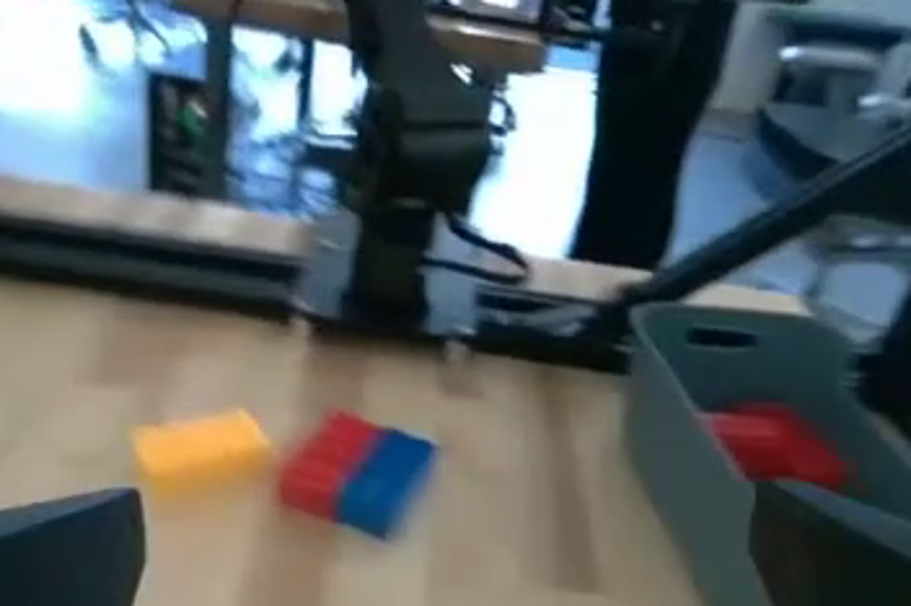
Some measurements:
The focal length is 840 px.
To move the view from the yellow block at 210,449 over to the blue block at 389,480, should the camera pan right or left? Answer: Right.
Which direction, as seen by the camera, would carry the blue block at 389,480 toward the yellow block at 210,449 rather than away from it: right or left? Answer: Left.
